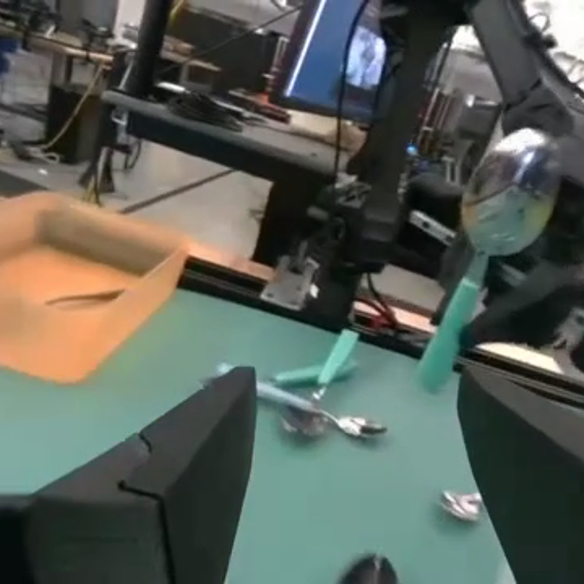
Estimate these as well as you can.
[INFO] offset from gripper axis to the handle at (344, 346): right 22 mm, down 174 mm
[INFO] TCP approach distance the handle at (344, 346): 388 mm
